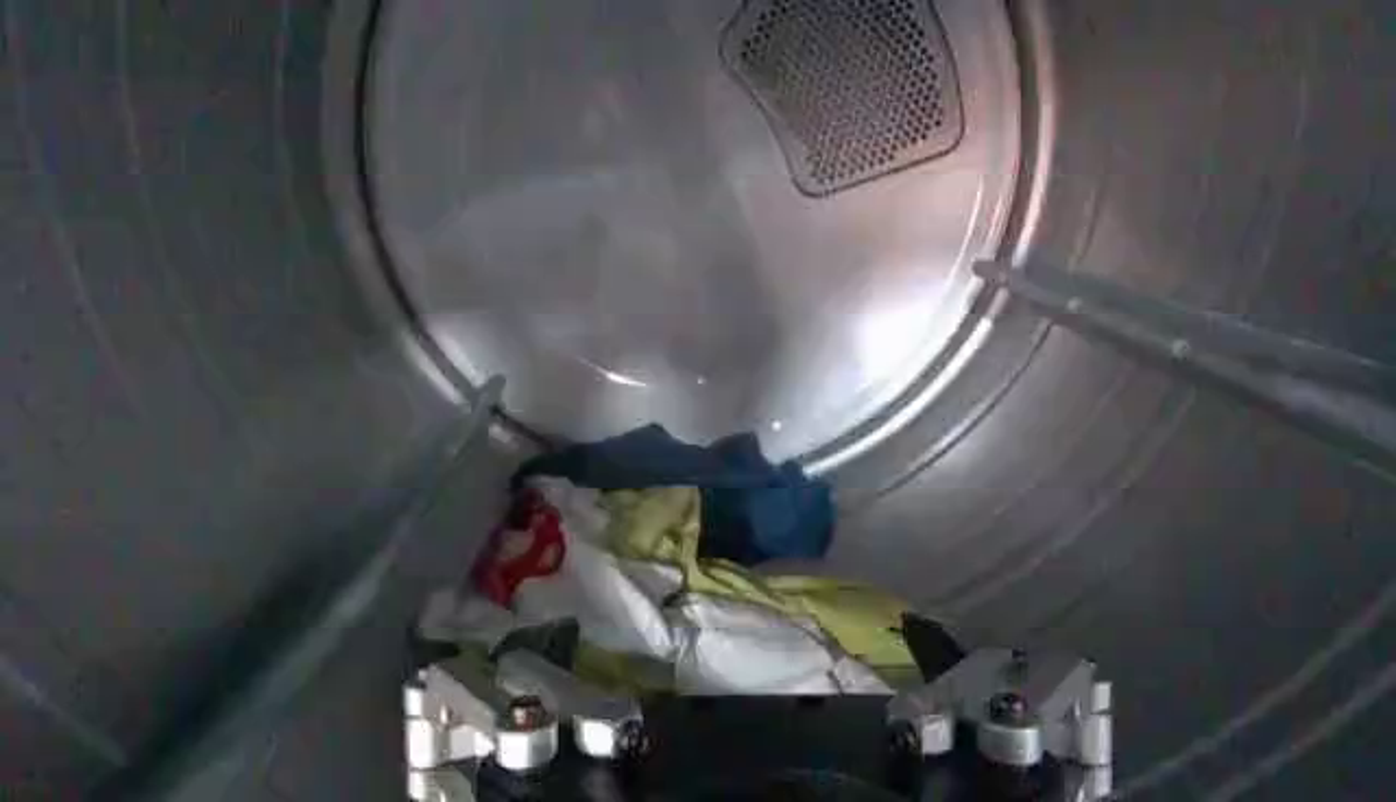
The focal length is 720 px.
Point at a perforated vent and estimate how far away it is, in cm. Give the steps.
Location: (849, 83)
Edge pixels: (758, 107), (949, 44)
Span in the image = √((949 - 758)² + (107 - 44)²) = 201 px
Actual span ≈ 15.9 cm
Depth = focal length × actual span / span in the image = 720 × 15.9 / 201 = 57.0 cm
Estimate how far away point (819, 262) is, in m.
0.640
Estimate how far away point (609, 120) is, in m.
0.612
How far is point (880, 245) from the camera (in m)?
0.630
